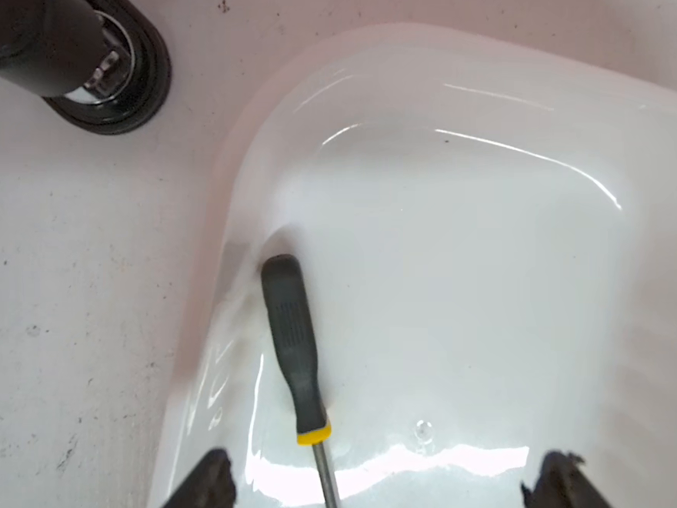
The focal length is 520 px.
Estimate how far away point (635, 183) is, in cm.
19.2
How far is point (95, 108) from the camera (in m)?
0.172
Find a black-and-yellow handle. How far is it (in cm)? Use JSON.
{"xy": [283, 288], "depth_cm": 17.7}
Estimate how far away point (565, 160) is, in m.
0.196
